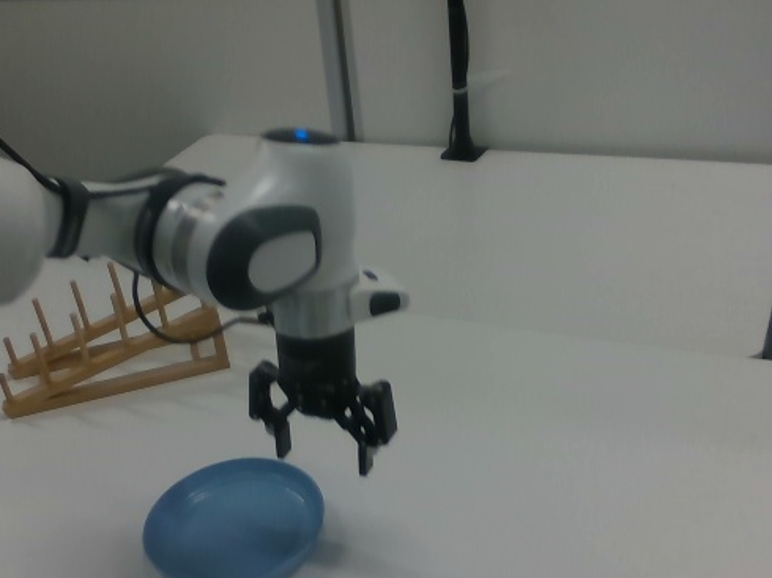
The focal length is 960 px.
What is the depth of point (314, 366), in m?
0.88
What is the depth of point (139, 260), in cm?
80.9
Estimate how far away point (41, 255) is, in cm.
62.8
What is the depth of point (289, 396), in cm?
93.6
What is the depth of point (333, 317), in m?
0.85
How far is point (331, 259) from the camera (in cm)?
82.7
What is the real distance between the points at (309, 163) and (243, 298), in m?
0.12
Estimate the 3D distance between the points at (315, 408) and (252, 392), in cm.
6.9
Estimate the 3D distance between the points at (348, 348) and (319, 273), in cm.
9.4
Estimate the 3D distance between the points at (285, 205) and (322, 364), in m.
0.17
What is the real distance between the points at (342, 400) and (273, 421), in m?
0.09
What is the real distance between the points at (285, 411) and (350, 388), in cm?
7.6
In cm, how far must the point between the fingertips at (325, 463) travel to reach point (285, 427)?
5.5
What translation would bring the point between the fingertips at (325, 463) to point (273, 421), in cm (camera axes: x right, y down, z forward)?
-5.2, -4.5, -1.6
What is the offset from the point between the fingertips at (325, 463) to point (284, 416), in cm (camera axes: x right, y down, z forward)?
-4.0, -5.0, -3.1
